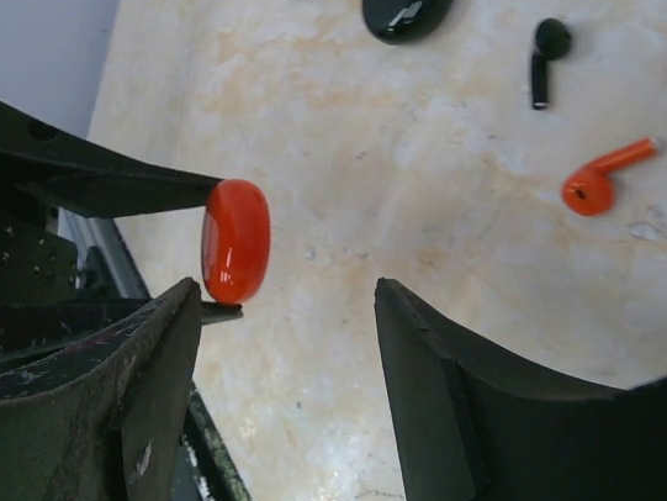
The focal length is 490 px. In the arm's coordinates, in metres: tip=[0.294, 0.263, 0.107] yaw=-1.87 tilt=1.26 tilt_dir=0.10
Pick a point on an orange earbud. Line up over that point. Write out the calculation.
Orange earbud: at (587, 191)
Spot straight below the gripper: (459, 298)
Error right in the picture ≈ 0.060 m
Error up in the picture ≈ 0.033 m
Picture right, in the arm's axes = (cos(yaw), sin(yaw)) = (cos(-1.87), sin(-1.87)) = (-0.295, -0.956)
Picture up, in the arm's axes = (-sin(yaw), cos(yaw)) = (0.956, -0.295)
Move = error right * picture right + error up * picture up = 0.060 * (-0.295, -0.956) + 0.033 * (0.956, -0.295) = (0.014, -0.067) m
Target = tip + move = (0.294, 0.263) + (0.014, -0.067) = (0.308, 0.196) m
Distance to move = sqrt(0.014^2 + (-0.067)^2) = 0.068 m
Lined up to begin with (within 0.02 m)? 0.068 >= 0.02, so no
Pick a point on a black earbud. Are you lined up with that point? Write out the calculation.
Black earbud: at (554, 37)
Spot straight below the gripper: (459, 298)
Error right in the picture ≈ 0.056 m
Error up in the picture ≈ 0.090 m
Picture right, in the arm's axes = (cos(yaw), sin(yaw)) = (cos(-1.87), sin(-1.87)) = (-0.295, -0.956)
Picture up, in the arm's axes = (-sin(yaw), cos(yaw)) = (0.956, -0.295)
Move = error right * picture right + error up * picture up = 0.056 * (-0.295, -0.956) + 0.090 * (0.956, -0.295) = (0.070, -0.080) m
Target = tip + move = (0.294, 0.263) + (0.070, -0.080) = (0.364, 0.183) m
Distance to move = sqrt(0.070^2 + (-0.080)^2) = 0.106 m
Lined up (within 0.02 m)? 0.106 >= 0.02, so no
